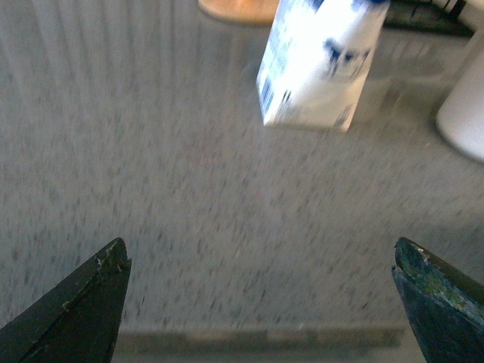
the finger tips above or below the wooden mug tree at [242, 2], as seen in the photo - below
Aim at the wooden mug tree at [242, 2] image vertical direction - up
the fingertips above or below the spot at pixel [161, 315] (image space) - above
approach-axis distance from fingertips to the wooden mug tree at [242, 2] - 42.4 cm
